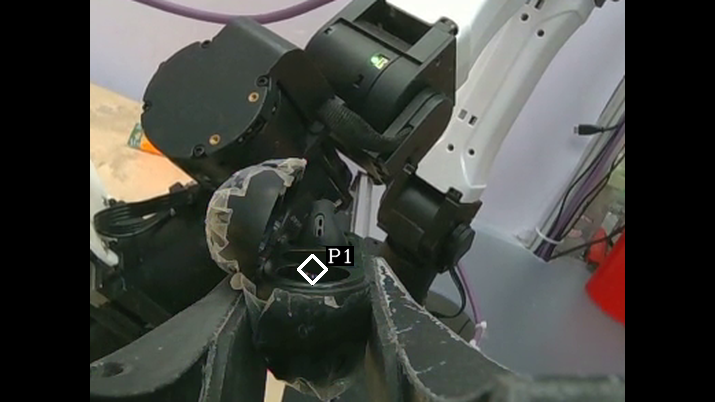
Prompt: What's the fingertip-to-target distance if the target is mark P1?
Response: 3.5 centimeters

